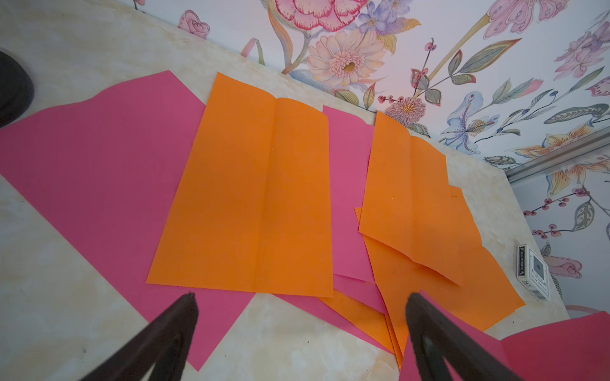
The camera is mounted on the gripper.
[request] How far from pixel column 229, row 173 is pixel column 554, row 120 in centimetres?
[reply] Roughly 73.3 cm.
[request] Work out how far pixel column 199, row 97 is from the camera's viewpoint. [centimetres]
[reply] Somewhere near 32.1 cm.
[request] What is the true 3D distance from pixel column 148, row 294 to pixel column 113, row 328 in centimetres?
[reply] About 3.2 cm apart.
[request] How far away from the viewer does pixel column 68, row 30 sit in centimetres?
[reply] Pixel column 68, row 30 sits about 28.3 cm away.
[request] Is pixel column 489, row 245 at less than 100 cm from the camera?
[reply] yes
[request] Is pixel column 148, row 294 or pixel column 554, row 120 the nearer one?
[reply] Pixel column 148, row 294 is the nearer one.
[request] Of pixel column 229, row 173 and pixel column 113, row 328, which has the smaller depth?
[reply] It looks like pixel column 113, row 328 is nearer.
